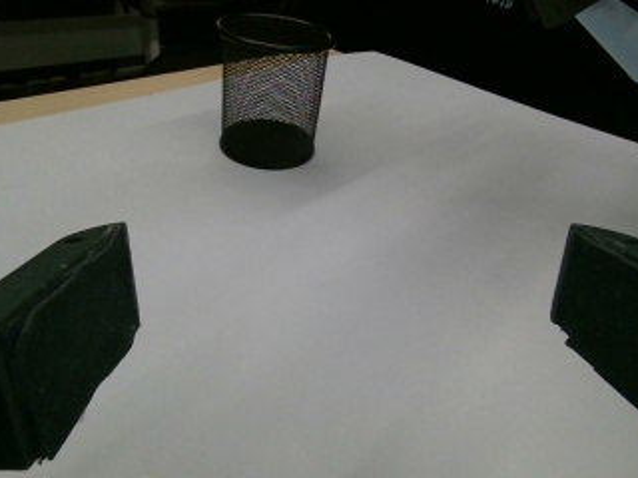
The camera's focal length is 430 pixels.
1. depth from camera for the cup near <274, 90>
31.3 cm.
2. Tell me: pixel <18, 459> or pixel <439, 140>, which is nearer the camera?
Pixel <18, 459>.
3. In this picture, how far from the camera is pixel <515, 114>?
54.3 cm.
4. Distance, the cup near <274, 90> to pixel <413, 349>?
20.3 cm.
